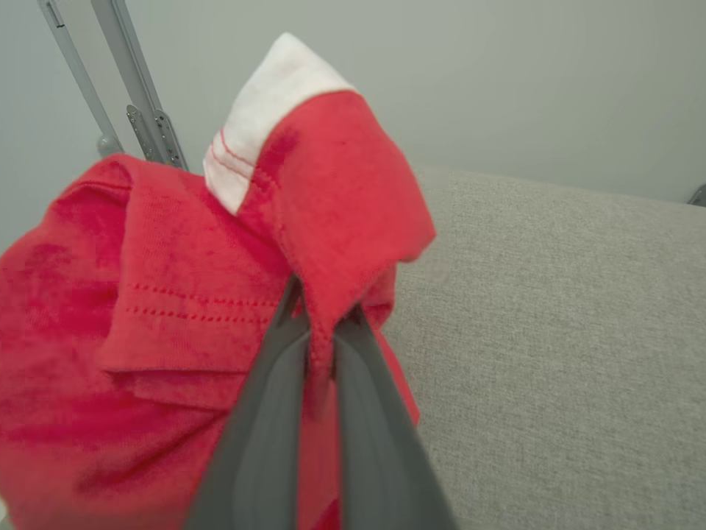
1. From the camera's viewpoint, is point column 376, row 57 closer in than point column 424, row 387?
no
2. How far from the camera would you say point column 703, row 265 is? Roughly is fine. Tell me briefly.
Looks like 25 cm.
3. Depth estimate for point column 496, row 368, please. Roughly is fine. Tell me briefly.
Point column 496, row 368 sits about 20 cm away.
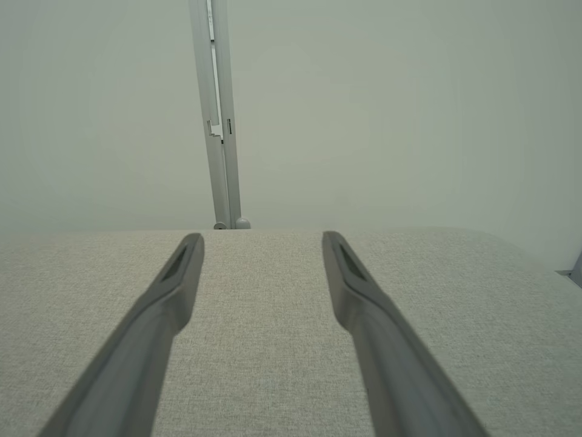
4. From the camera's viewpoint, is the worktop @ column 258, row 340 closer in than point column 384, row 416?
no
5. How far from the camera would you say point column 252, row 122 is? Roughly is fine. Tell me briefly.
Looks like 69 cm.
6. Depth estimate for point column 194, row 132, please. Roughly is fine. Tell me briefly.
Point column 194, row 132 sits about 68 cm away.
